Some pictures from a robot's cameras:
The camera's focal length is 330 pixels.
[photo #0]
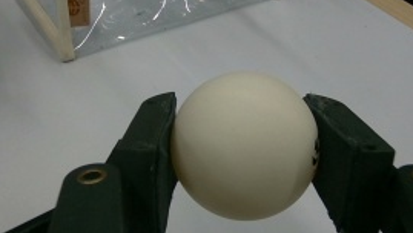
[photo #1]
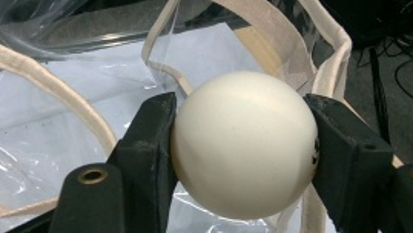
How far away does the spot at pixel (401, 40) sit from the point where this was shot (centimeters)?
160.5 cm
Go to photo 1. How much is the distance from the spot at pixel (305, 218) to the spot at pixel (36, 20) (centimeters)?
23.4 cm
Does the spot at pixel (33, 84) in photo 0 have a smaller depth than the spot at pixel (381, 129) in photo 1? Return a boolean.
True
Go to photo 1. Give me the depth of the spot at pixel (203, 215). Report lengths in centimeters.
30.9 cm
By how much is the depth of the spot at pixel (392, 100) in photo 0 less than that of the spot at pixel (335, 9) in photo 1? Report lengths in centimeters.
115.2 cm
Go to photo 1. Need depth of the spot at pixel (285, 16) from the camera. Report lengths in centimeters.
24.7 cm
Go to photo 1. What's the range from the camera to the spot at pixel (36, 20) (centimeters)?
25.2 cm
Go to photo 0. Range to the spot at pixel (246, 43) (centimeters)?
31.8 cm
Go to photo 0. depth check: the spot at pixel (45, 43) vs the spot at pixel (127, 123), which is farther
The spot at pixel (45, 43)
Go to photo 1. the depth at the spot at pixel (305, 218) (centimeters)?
14.3 cm
